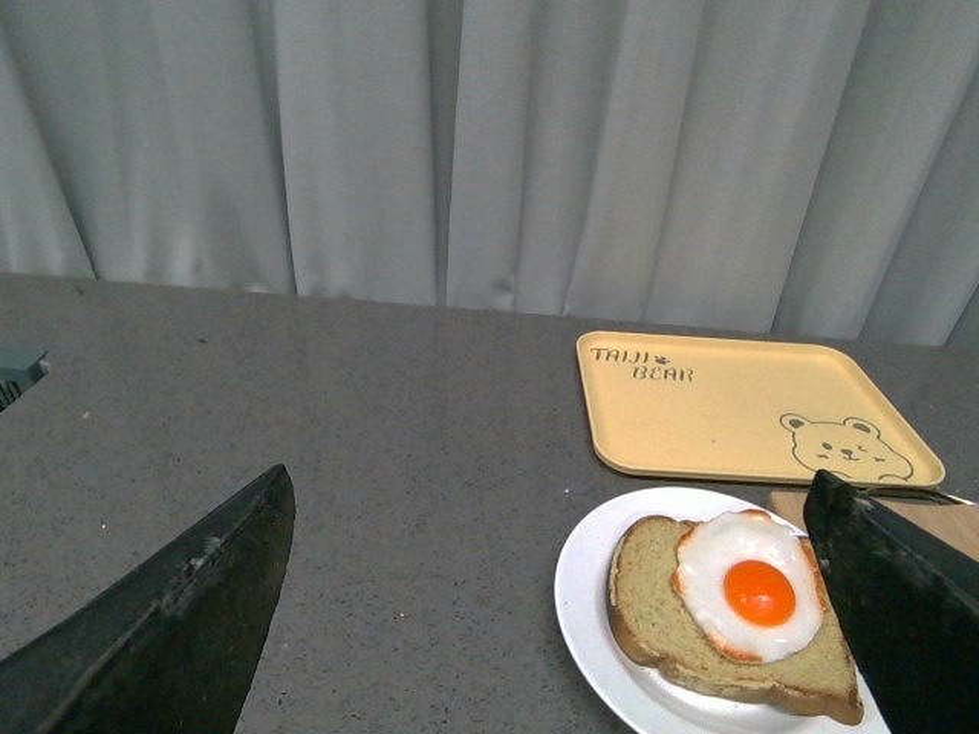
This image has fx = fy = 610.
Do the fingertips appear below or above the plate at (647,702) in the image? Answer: In the image, the fingertips are above the plate at (647,702).
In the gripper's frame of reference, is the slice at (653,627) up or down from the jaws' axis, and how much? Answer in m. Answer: In the end effector's frame, the vertical correction needed to align with the slice at (653,627) is 0.229 m down.
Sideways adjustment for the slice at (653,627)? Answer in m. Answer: From here, 0.084 m right.
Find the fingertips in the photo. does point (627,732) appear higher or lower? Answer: In the photo, point (627,732) appears lower than the fingertips.
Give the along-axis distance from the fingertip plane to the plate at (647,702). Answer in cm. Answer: That'd be 11.9 cm.
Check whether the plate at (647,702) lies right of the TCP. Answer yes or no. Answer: yes
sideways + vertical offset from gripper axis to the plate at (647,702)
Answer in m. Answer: Move the gripper 0.077 m right and 0.255 m down.
